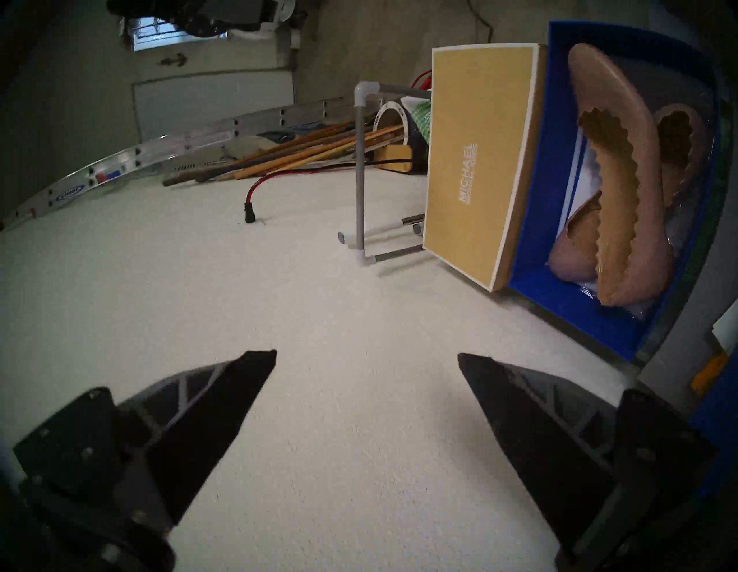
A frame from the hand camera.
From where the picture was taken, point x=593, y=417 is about 6.3 cm away.
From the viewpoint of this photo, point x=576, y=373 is 30.4 cm away.
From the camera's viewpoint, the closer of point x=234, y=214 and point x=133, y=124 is point x=234, y=214.
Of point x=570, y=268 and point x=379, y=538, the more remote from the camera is point x=570, y=268.
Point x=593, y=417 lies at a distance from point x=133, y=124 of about 428.7 cm.
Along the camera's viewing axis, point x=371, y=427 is 25.7 cm out.
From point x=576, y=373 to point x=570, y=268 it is 13.2 cm.
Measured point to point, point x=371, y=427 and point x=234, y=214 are 72.9 cm apart.
